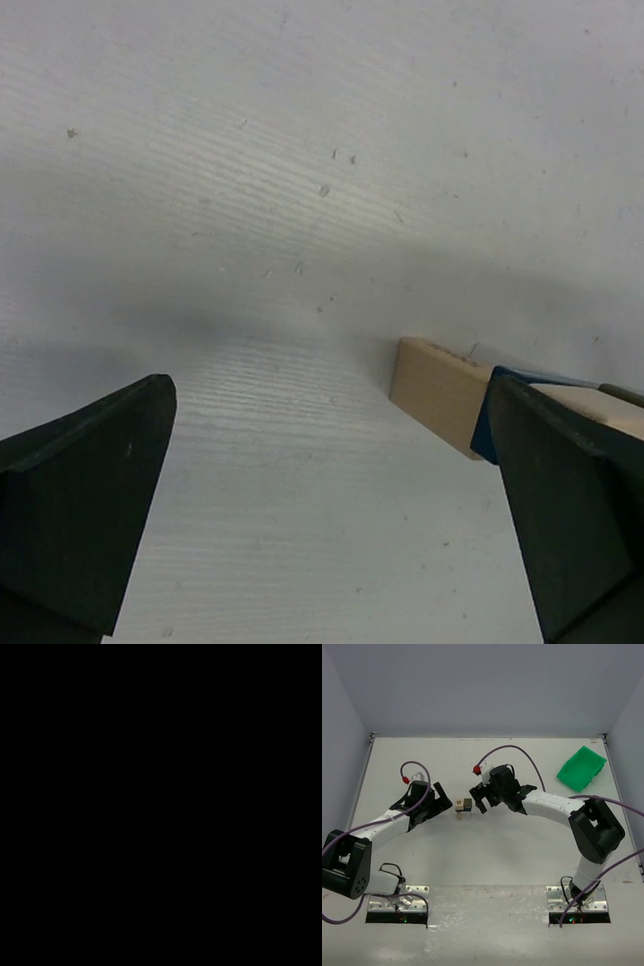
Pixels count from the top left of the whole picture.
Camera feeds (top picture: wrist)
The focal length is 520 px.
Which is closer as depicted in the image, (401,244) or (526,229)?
(401,244)

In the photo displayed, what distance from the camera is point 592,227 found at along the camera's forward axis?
261mm

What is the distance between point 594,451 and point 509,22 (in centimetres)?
20.3

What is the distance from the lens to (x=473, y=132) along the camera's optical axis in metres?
0.222

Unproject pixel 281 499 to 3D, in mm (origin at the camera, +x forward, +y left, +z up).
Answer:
(228, 18, -77)

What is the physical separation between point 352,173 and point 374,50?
0.047 meters

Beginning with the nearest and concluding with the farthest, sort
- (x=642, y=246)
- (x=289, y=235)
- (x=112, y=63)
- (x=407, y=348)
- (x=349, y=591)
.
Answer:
(x=112, y=63), (x=289, y=235), (x=407, y=348), (x=349, y=591), (x=642, y=246)

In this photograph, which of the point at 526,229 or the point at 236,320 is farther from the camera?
the point at 526,229

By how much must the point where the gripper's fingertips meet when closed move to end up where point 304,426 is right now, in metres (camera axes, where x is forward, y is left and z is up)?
(0.076, 0.009, -0.019)

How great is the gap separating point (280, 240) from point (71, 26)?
0.309ft

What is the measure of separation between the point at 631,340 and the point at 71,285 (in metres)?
0.289

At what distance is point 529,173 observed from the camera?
23.8 cm

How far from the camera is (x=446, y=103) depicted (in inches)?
8.45

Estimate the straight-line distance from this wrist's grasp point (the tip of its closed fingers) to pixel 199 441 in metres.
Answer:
0.082

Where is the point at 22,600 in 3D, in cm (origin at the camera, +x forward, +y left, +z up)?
(8.5, 4.8, -4.4)

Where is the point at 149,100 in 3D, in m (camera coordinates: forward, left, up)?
(0.179, 0.058, 0.075)

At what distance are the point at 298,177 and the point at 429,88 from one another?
67 millimetres

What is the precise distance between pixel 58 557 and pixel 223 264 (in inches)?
4.77

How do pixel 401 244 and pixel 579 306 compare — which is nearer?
pixel 401 244

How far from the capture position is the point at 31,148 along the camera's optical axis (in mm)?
171

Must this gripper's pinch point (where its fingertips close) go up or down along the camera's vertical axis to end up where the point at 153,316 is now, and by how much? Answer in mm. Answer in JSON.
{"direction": "up", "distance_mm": 28}

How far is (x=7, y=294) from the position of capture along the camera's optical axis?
175mm

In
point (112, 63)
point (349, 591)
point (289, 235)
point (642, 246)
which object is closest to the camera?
point (112, 63)

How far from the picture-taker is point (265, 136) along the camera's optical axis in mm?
193

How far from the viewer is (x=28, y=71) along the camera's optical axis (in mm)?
166

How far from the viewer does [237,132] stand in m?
0.190

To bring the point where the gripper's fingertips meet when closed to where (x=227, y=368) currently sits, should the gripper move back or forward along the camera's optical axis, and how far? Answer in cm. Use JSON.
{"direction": "forward", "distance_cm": 5.9}
